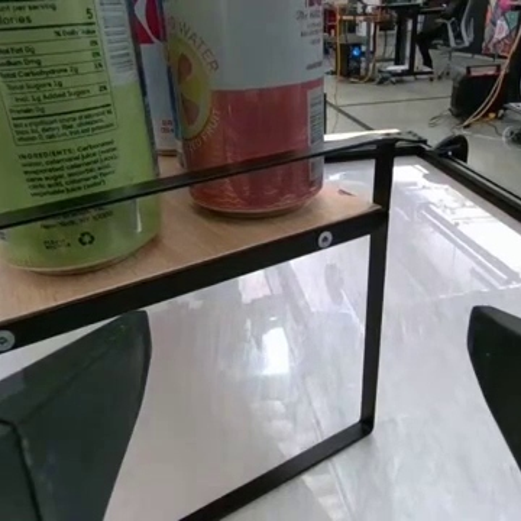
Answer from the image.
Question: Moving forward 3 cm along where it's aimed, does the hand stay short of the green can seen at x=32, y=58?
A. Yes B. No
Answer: A. Yes

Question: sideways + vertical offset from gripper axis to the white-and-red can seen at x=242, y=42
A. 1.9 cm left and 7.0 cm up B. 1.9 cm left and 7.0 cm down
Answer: A. 1.9 cm left and 7.0 cm up

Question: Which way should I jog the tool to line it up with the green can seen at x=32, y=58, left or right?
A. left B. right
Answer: A. left

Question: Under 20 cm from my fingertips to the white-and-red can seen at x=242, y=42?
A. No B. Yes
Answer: B. Yes

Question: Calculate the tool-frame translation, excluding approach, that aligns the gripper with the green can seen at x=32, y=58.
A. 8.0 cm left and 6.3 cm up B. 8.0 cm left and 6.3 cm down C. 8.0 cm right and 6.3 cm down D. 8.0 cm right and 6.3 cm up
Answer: A. 8.0 cm left and 6.3 cm up

